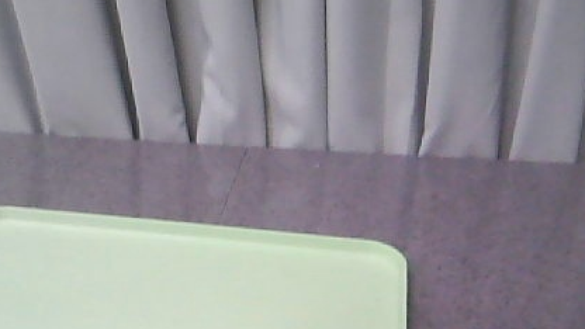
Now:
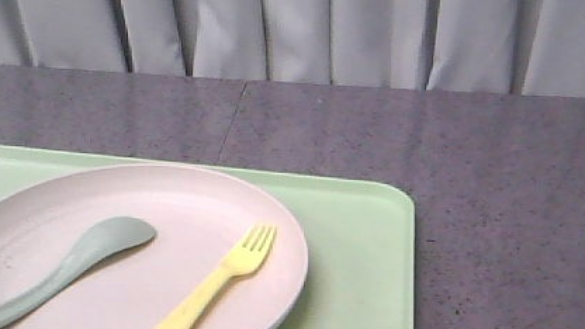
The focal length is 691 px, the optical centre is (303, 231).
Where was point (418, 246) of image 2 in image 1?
[411, 301]
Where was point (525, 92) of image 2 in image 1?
[512, 157]
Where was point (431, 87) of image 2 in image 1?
[422, 153]
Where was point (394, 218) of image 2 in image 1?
[387, 274]
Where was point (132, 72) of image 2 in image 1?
[139, 139]
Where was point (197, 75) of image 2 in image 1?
[200, 142]
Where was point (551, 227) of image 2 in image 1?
[539, 283]
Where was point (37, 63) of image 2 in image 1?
[48, 131]
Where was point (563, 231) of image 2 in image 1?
[550, 287]
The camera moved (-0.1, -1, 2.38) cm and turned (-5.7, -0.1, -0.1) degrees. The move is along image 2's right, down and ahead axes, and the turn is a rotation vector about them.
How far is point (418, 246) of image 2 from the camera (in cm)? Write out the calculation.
Same point in image 1: (411, 301)
Lens distortion: small
With the camera's turn undone = (411, 301) rotated by (5.7, 0.1, 0.1) degrees = (412, 232)
Shift in y = 232 - 246 = -14 px
Pixels from centre = 232 - 231 = 1 px
Depth = (focal length · move down - pixels from centre · move ahead) / shift = (691 · (-1) - 1 · 2.38) / (-14) = (-691 - 2.38) / (-14) = -693.38 / (-14) = 49.5 cm
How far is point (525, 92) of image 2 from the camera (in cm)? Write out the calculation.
Same point in image 1: (512, 157)
Lens distortion: small
With the camera's turn undone = (512, 157) rotated by (5.7, 0.1, 0.1) degrees = (517, 87)
Shift in x = 517 - 525 = -8 px, too small to triangulate
Depth by eye ≈ 74.7 cm
